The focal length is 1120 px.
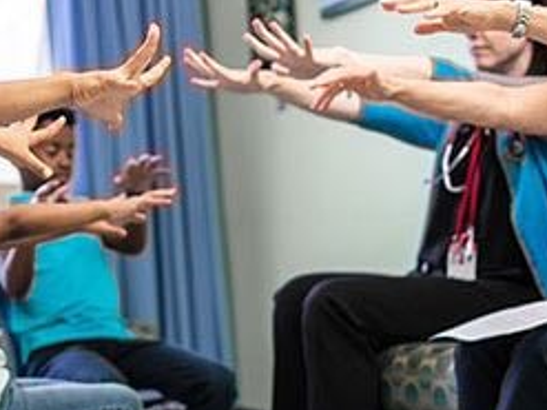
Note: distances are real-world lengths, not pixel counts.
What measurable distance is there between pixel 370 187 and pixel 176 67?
1053mm

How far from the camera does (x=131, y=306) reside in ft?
13.1

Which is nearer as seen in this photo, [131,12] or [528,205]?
[528,205]

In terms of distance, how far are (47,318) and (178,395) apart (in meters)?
0.36

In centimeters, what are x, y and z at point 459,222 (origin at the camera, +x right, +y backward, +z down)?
(37, -228, 4)

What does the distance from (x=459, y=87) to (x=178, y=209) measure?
217 cm

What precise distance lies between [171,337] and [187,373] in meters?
1.52

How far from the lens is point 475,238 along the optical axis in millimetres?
2239

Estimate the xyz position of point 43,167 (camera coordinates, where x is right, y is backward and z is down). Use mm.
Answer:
(-299, -1436, -49)

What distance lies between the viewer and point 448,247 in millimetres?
2308

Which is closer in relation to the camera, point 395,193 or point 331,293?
point 331,293

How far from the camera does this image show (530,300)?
215 cm

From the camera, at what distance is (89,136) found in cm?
392

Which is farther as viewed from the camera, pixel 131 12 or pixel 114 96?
pixel 131 12

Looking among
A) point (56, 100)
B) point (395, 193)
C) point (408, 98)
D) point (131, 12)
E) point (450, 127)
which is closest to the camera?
point (56, 100)

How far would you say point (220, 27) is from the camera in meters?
4.21

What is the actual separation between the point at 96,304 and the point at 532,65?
3.62 feet

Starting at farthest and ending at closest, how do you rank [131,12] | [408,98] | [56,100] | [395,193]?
1. [131,12]
2. [395,193]
3. [408,98]
4. [56,100]

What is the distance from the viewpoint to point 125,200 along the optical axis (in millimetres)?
1900

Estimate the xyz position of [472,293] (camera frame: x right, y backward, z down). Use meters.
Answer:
(0.38, -2.16, 0.17)

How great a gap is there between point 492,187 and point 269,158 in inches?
70.5

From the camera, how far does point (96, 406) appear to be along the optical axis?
1971mm

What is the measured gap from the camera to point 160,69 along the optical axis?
129cm
